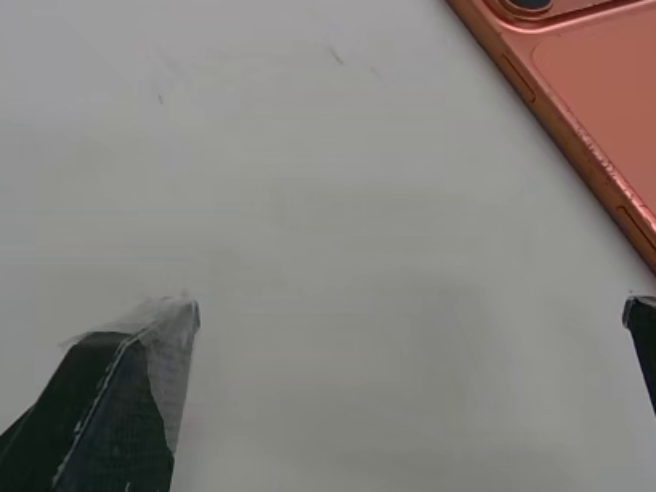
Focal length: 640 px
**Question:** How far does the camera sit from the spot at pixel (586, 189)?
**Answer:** About 15.9 centimetres.

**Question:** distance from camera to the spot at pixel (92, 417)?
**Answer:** About 6.4 centimetres.

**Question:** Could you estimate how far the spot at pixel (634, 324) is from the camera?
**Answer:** About 9.6 centimetres.

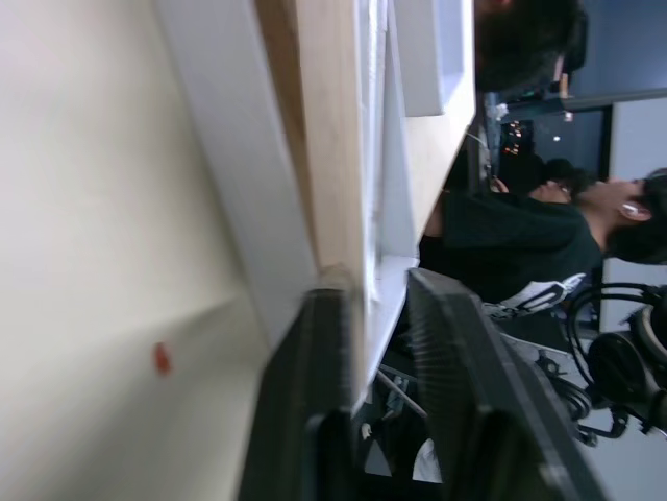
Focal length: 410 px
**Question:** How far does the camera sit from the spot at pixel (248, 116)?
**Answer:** About 8.6 centimetres.

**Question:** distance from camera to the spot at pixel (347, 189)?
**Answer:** About 8.7 centimetres.

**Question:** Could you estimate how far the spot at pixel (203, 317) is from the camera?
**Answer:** About 10.2 centimetres.

